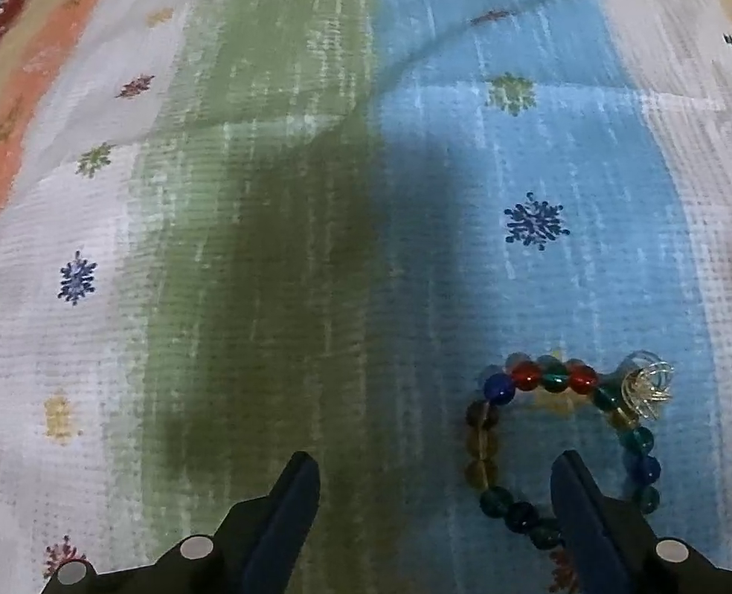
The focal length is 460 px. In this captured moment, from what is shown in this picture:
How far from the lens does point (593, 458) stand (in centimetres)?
12.1

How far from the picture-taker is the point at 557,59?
0.17 m

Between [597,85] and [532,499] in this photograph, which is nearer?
[532,499]

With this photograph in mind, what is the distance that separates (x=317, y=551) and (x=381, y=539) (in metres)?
0.02

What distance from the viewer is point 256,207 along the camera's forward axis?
167 millimetres

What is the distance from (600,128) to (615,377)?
100 millimetres

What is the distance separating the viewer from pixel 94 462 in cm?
13.9

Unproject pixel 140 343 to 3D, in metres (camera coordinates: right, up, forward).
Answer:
(-0.083, -0.015, 0.153)

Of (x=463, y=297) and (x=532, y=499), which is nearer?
(x=532, y=499)

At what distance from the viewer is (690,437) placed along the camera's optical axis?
0.380ft

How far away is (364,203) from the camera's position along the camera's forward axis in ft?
0.53

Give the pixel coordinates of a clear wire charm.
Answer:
[646, 386]

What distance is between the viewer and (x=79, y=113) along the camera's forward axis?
21.0cm

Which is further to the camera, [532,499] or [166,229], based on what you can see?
[166,229]

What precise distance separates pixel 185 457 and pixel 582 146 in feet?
0.59

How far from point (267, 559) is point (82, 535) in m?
0.11

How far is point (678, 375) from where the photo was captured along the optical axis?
123mm

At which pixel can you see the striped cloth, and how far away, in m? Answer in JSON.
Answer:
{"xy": [278, 154], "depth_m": 0.174}

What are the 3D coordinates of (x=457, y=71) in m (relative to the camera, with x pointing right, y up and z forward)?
(0.035, 0.097, 0.176)
